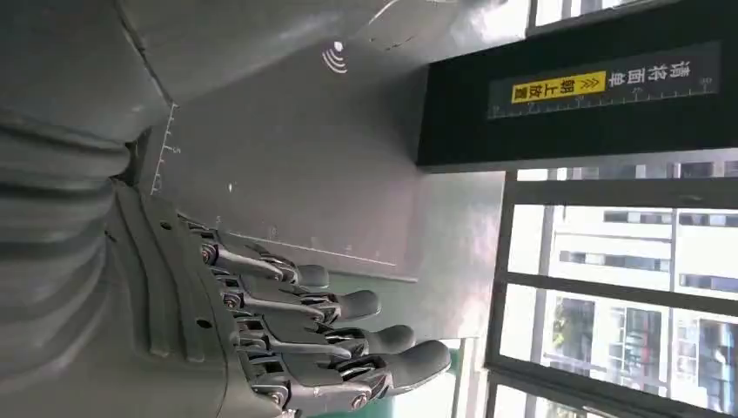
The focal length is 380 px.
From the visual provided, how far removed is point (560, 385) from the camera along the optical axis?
1.707 m

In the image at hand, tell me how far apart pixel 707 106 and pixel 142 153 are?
398 mm

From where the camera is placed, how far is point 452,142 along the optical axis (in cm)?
42.1

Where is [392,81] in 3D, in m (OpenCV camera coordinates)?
(0.025, -0.143, 0.410)

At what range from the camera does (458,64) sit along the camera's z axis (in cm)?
43.5

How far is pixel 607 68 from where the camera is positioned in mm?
332

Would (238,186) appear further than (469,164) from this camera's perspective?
No

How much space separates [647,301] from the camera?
1657mm

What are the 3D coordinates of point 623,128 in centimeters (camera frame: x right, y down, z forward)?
(21.5, -7.1, 31.6)

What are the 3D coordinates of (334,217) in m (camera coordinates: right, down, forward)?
(-0.032, 0.005, 0.343)

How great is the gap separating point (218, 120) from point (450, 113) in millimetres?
267

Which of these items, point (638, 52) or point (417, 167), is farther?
point (417, 167)

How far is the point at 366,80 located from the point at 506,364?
184.6 centimetres

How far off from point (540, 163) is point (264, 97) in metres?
0.259

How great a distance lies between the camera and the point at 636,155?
309mm

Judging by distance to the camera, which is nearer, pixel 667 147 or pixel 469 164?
pixel 667 147

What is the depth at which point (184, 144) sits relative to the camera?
0.774ft

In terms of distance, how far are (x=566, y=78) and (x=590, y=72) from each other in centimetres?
2.0

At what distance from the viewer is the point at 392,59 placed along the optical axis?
1.343 feet

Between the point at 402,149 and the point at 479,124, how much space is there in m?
0.087

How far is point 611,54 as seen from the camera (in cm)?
33.2
